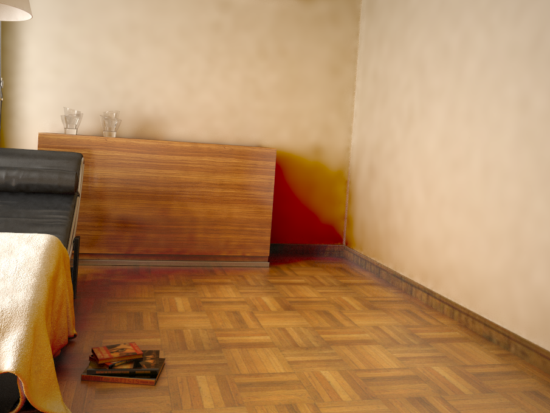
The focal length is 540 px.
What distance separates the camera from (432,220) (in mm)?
3411

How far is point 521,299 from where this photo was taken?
267 cm

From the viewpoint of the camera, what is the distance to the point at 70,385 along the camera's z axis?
2.03 metres

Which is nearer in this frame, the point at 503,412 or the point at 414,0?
the point at 503,412

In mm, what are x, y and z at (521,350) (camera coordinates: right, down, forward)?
(1168, 675, 2661)

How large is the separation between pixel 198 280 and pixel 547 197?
2.13m

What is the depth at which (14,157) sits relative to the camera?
9.89 ft

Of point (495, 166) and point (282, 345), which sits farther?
point (495, 166)

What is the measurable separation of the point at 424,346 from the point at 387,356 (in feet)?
0.90

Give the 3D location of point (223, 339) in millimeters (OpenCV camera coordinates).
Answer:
(-244, 621, 2596)

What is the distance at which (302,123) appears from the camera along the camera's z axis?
4491mm

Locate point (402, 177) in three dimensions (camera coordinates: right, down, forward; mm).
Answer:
(890, -202, 3782)

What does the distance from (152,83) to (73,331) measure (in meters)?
2.28

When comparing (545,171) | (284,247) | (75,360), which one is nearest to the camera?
(75,360)

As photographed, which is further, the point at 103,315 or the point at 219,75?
the point at 219,75

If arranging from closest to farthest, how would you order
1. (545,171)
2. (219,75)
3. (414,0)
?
(545,171)
(414,0)
(219,75)

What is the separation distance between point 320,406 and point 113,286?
5.72 feet

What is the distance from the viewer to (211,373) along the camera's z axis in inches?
87.6

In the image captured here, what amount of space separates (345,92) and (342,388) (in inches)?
115

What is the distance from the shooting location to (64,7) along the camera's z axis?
12.7 ft

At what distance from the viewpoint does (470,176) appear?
304 cm

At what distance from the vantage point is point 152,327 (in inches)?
105

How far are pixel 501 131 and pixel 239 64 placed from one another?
87.5 inches
